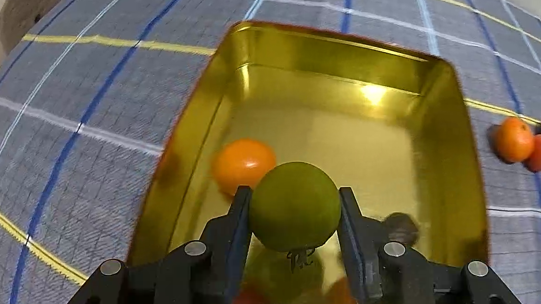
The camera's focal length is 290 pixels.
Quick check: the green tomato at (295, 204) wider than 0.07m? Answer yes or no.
no

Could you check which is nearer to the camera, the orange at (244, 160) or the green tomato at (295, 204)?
green tomato

